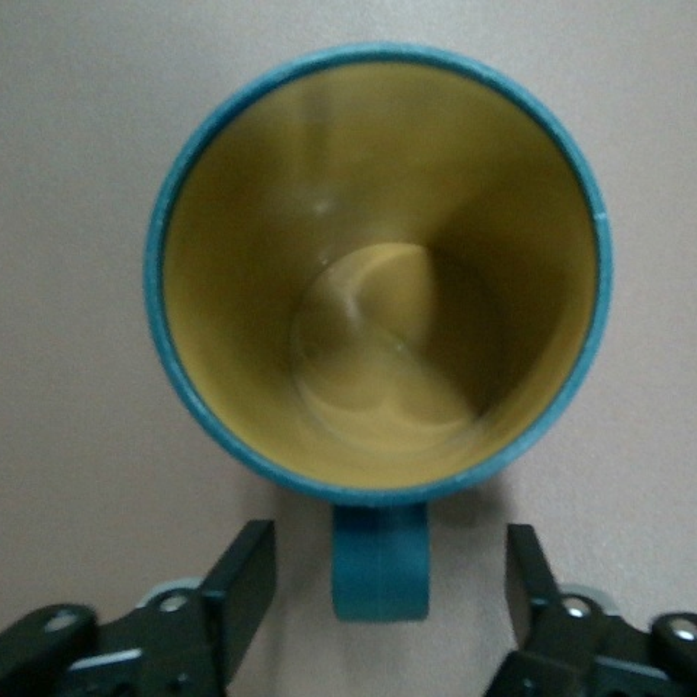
Trimming the picture strip by strip from its top, does the handle survive longer than the cup?
yes
Suppose you list the objects from nearest to farthest relative to the camera. Is the handle listed earlier than the cup?
yes
If the camera focused exactly on the cup, would the handle be blurred because it lies in front of the focus or behind the focus?
in front of the focus
